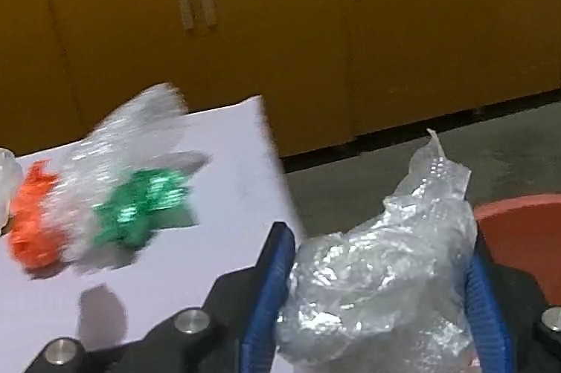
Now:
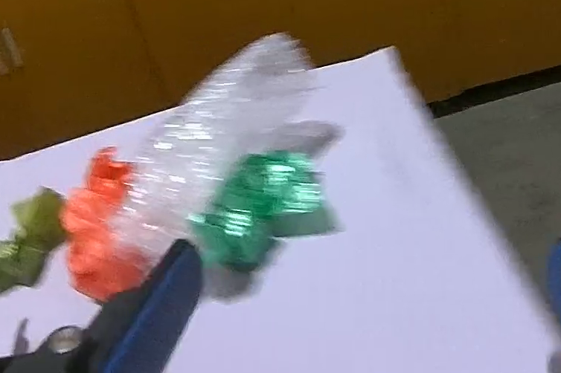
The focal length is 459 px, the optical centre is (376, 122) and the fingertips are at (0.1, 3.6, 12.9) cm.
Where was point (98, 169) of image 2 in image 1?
[32, 174]
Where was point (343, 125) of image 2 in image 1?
[212, 154]
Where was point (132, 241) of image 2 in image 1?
[55, 221]
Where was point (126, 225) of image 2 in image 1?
[51, 210]
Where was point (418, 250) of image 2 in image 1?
[243, 236]
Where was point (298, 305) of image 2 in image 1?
[161, 270]
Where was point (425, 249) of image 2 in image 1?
[248, 236]
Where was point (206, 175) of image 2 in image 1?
[107, 179]
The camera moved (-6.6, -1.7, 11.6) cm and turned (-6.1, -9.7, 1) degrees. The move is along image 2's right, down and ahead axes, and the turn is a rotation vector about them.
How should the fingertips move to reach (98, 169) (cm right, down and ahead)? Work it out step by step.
Same point in image 1: (32, 174)
Lens distortion: too large to triangulate
Depth by eye ≈ 28.1 cm
Right of the camera ≈ -19.7 cm
Down from the camera ≈ 3.3 cm
From the fingertips = (right, down, depth) - fingertips = (-19.7, 3.3, 28.1) - (0.1, 3.6, 12.9) = (-19.8, -0.3, 15.2) cm
Would closing now pinch that exact spot? no
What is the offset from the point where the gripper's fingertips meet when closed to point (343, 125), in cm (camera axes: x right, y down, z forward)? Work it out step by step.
Same point in image 1: (212, 154)
Lens distortion: too large to triangulate
Depth by eye ≈ 37.8 cm
Right of the camera = (x - centre x) · depth / focal length = (343 - 376) · 37.8 / 459 = -2.7 cm
Down from the camera = (y - centre y) · depth / focal length = (125 - 122) · 37.8 / 459 = 0.2 cm
From the fingertips = (right, down, depth) - fingertips = (-2.7, 0.2, 37.8) - (0.1, 3.6, 12.9) = (-2.8, -3.4, 24.9) cm
Would closing now pinch that exact spot? no
